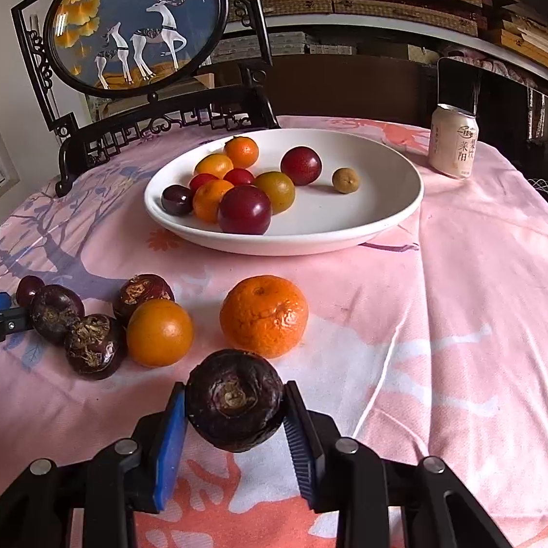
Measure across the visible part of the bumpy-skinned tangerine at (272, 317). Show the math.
Real size ≈ 4.3 cm
Edges: (224, 300), (305, 329)
Apparent size = √((305 - 224)² + (329 - 300)²) = 86 px
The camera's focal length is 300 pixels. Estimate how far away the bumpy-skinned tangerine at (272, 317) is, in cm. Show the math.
Depth = focal length · real size / apparent size = 300 · 4.3 / 86 = 15.0 cm
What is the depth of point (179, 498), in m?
0.114
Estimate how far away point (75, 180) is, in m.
0.457
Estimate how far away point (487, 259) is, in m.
0.172
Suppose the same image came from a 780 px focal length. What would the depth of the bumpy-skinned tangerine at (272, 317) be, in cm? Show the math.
Depth = focal length · real size / apparent size = 780 · 4.3 / 86 = 39.0 cm
